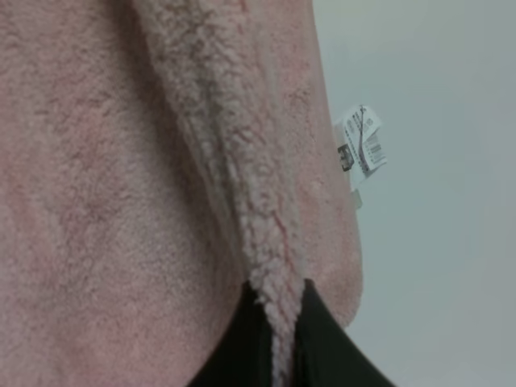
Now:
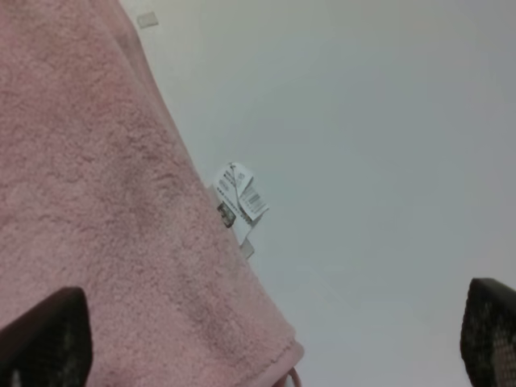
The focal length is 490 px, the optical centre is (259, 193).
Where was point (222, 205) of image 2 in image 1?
[345, 146]
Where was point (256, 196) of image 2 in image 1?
[378, 146]
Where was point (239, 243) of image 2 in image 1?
[351, 189]
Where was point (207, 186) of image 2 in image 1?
[334, 123]
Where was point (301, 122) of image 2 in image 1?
[441, 81]
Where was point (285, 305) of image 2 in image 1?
[379, 263]
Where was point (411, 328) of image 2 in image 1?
[493, 319]
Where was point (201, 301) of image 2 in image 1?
[313, 237]
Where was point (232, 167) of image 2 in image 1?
[362, 110]
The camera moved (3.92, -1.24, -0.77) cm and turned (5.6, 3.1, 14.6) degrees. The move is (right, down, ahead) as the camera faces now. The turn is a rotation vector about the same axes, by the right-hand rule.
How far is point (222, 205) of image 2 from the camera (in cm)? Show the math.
Same point in image 1: (345, 146)
Lens distortion: small
Without the rotation = (345, 146) rotated by (-5.6, -3.1, -14.6) degrees = (309, 177)
Parallax in x = 309 − 222 = 87 px
Pixels from centre = 309 − 259 = 50 px
Depth = (focal length × move right − pixels from centre × move ahead) ÷ parallax = (490 × 3.92 − 50 × (-0.77)) ÷ 87 = (1920.8 − (-38.5)) ÷ 87 = 1959.3 ÷ 87 = 22.5 cm
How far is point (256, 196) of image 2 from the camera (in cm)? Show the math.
Same point in image 1: (378, 146)
Lens distortion: small
Without the rotation = (378, 146) rotated by (-5.6, -3.1, -14.6) degrees = (340, 169)
Parallax in x = 340 − 256 = 84 px
Pixels from centre = 340 − 259 = 81 px
Depth = (focal length × move right − pixels from centre × move ahead) ÷ parallax = (490 × 3.92 − 81 × (-0.77)) ÷ 84 = (1920.8 − (-62.37)) ÷ 84 = 1983.17 ÷ 84 = 23.6 cm
